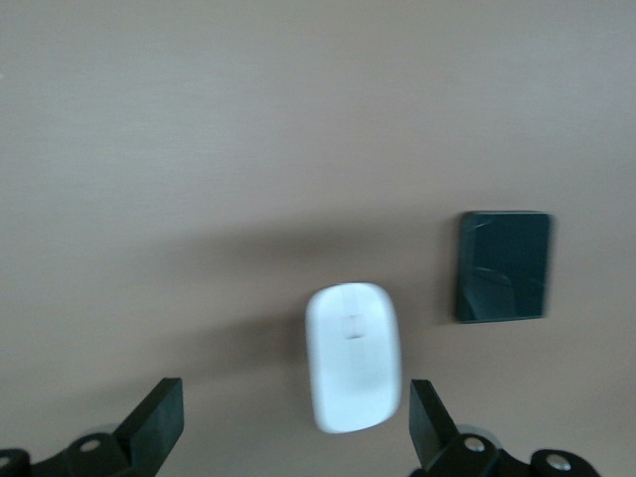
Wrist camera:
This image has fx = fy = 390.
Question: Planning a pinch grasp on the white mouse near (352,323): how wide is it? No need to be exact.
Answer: 3 inches

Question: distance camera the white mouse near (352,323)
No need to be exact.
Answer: 11 inches

